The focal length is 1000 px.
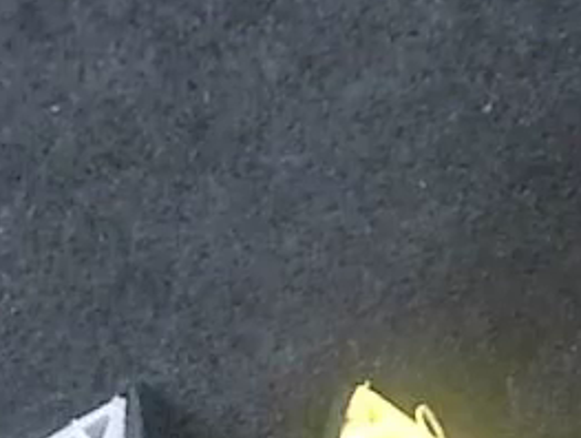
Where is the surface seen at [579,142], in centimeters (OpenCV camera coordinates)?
(4.1, -1.1, 14.5)

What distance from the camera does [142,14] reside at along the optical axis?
5.32 inches

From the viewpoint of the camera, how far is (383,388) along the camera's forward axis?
143mm

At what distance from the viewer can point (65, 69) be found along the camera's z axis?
13.4 cm

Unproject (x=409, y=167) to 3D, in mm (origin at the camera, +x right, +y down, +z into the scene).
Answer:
(17, -7, 142)

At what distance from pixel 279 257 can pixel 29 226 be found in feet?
0.113

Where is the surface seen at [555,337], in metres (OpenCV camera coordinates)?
(0.038, 0.017, 0.146)

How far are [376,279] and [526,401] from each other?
2.9 cm

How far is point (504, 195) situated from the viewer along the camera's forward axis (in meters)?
0.144

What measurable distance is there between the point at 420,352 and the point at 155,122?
0.049 metres

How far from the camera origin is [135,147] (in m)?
0.136

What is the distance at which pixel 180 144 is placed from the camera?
0.137m

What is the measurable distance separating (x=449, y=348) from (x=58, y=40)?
0.069 metres

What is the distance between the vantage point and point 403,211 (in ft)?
0.465

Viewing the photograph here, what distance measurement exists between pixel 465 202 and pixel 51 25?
0.061 m

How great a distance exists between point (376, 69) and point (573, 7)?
29 mm

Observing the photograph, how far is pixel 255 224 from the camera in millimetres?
139

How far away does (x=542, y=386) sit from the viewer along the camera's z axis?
0.146 metres
